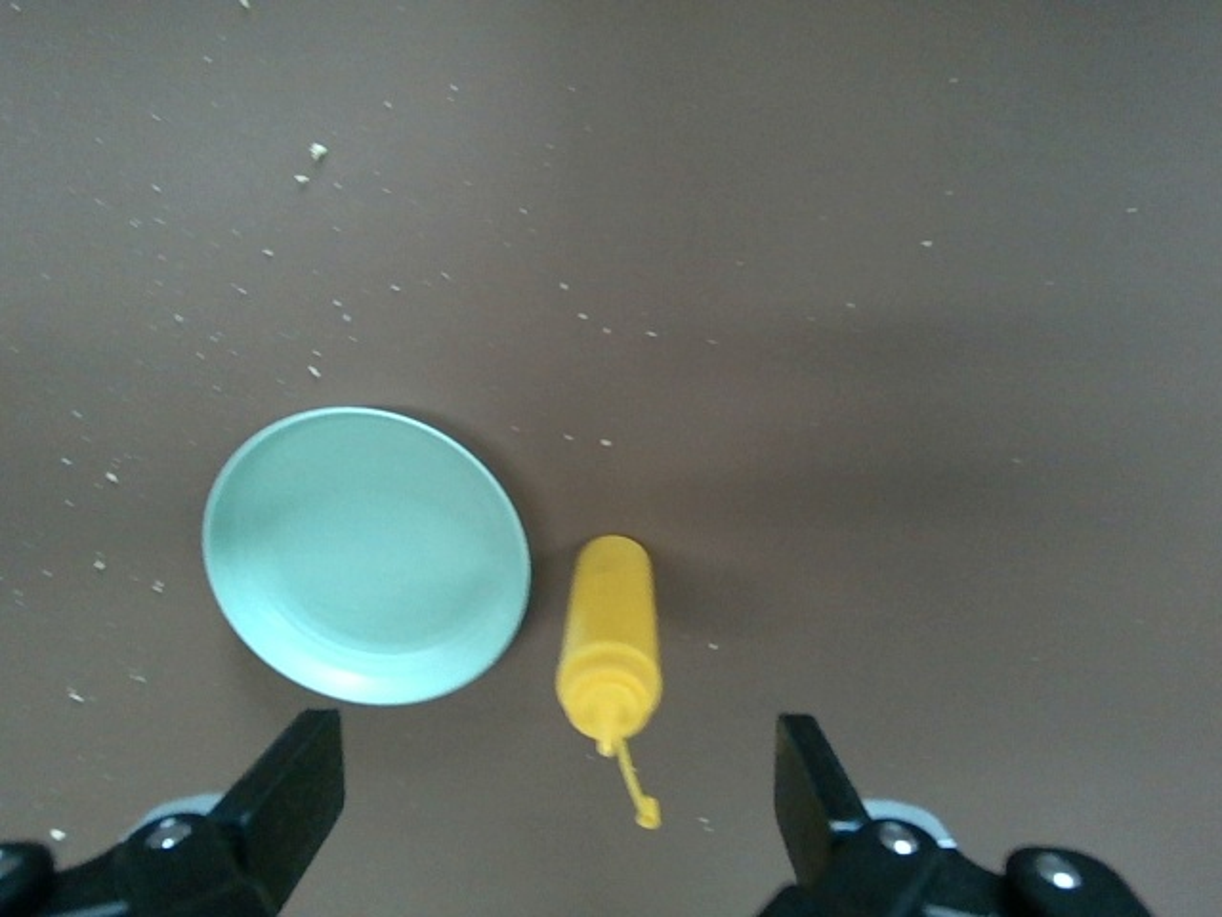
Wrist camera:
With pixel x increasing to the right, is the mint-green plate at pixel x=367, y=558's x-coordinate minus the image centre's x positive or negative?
Negative.
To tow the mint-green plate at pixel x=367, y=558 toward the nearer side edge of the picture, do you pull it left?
Yes.
